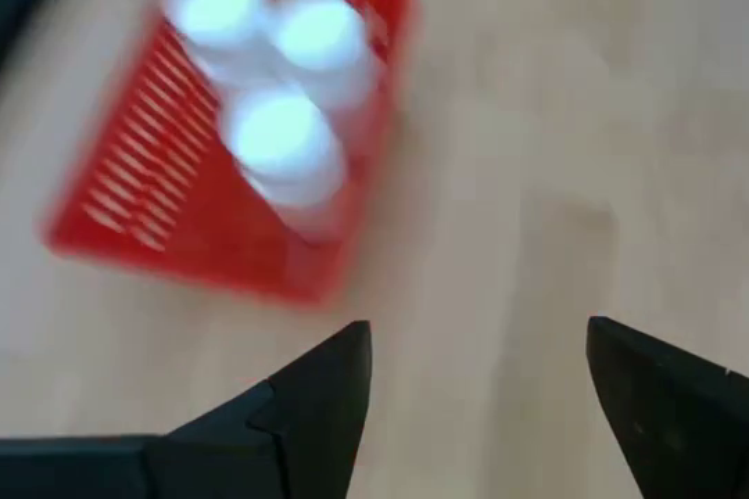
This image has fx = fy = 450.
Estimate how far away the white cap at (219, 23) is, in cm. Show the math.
Actual span ≈ 3.5 cm
Edges: (171, 23), (260, 23)
Apparent span = 260 - 171 = 89 px
Depth = focal length × actual span / apparent span = 450 × 3.5 / 89 = 17.7 cm
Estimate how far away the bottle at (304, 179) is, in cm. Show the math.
Actual span ≈ 6.2 cm
Edges: (251, 92), (339, 236)
Apparent span = √((339 - 251)² + (236 - 92)²) = 169 px
Depth = focal length × actual span / apparent span = 450 × 6.2 / 169 = 16.5 cm
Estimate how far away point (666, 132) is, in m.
0.248
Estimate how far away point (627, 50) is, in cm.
26.3
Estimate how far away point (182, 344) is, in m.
0.211
